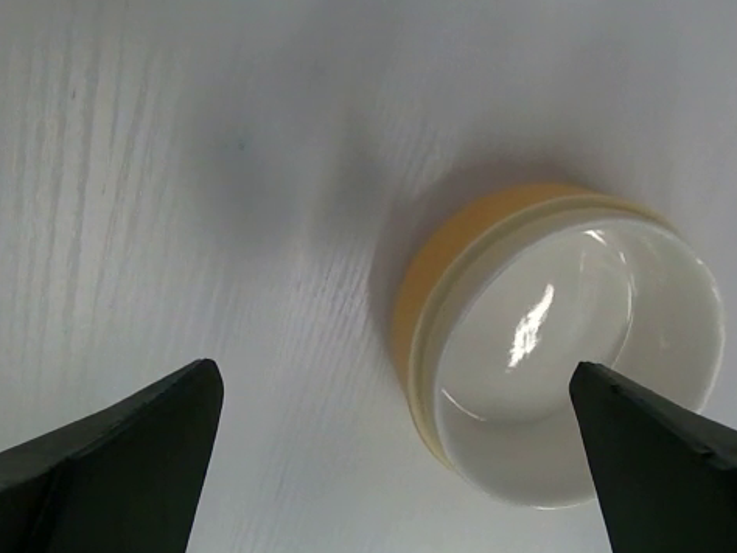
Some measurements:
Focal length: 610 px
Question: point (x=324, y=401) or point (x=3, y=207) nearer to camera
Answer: point (x=3, y=207)

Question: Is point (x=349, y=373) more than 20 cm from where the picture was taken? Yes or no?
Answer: yes

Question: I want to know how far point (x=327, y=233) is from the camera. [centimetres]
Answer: 22.3 cm

